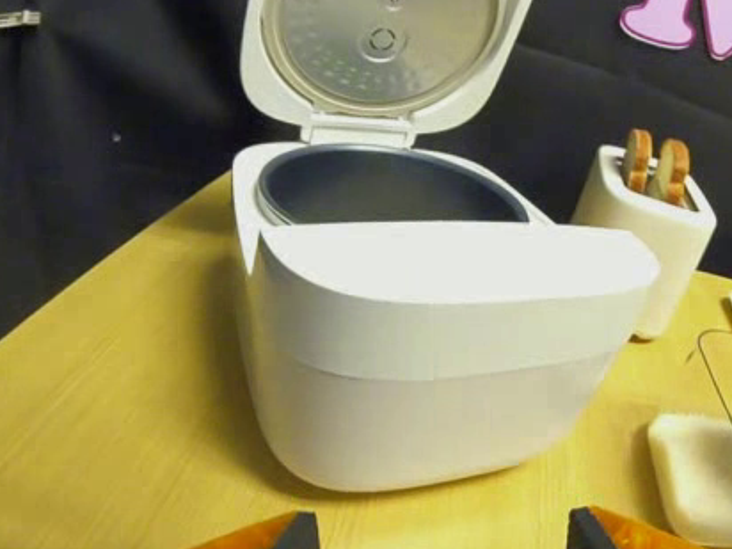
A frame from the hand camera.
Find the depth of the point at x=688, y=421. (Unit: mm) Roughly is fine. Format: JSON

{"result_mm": 418}

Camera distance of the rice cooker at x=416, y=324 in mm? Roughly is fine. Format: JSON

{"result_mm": 252}

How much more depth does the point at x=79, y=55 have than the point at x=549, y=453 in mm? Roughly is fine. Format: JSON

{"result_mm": 345}

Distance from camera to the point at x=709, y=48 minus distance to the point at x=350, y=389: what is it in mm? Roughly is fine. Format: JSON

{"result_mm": 369}

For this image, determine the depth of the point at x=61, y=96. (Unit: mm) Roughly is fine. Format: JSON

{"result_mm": 772}

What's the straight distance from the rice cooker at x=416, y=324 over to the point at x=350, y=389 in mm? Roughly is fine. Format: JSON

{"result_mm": 54}

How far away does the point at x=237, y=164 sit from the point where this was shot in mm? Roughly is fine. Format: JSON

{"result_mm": 447}

